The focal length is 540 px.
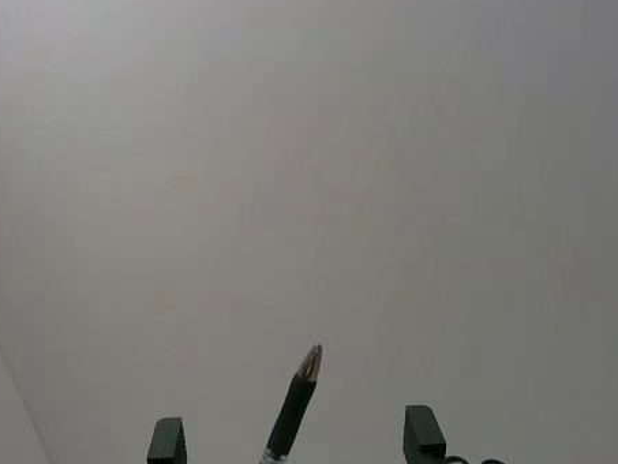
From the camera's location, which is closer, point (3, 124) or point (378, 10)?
point (378, 10)

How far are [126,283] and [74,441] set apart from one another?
0.935 ft

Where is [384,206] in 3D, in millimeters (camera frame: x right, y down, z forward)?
(52, -17, 378)

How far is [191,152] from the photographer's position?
1.396ft

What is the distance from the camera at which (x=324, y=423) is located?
1.548 ft

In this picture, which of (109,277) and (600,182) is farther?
(109,277)

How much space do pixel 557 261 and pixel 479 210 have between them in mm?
57

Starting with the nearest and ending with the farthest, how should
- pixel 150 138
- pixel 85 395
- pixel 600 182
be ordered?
pixel 600 182 → pixel 150 138 → pixel 85 395

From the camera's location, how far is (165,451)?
0.139 metres

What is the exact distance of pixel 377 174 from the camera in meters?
0.373

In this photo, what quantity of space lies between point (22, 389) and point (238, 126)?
0.491m

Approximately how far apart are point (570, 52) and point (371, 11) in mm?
123

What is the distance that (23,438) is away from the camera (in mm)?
652

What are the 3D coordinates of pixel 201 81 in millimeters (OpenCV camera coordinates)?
(-81, -113, 408)

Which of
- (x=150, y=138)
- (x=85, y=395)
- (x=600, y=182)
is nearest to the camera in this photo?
(x=600, y=182)

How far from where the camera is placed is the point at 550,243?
1.122 feet

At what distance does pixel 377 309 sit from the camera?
0.408 m

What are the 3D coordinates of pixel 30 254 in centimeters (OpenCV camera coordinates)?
(-29.8, 2.4, 55.9)

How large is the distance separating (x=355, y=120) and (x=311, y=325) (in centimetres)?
16.5

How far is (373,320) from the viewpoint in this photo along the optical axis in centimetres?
41.3

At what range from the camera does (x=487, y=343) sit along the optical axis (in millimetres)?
381

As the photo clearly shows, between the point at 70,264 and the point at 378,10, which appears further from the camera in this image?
the point at 70,264

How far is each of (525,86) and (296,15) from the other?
0.516ft
